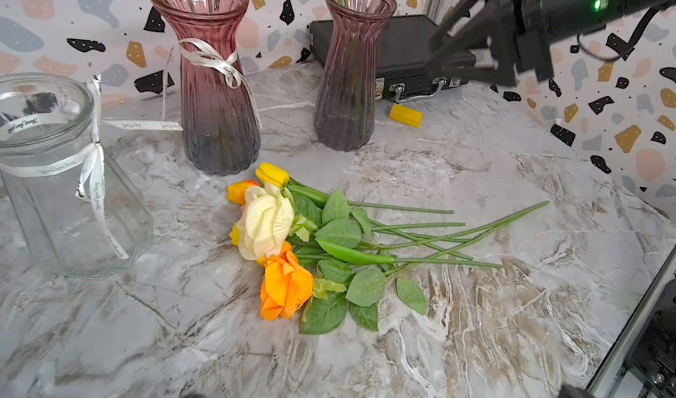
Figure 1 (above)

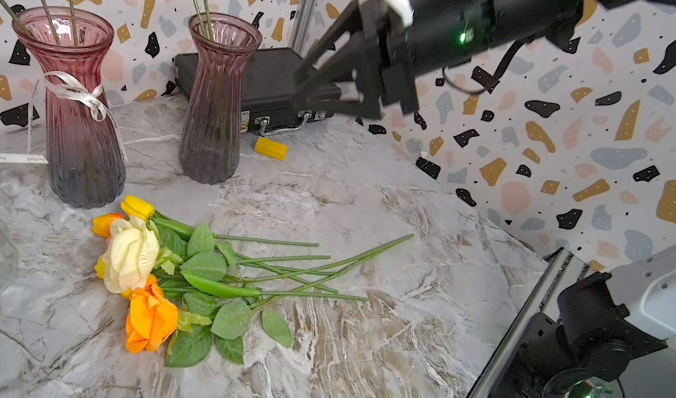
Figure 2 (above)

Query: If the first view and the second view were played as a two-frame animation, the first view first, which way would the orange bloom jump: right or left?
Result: left
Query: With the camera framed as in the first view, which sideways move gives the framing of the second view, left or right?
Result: right
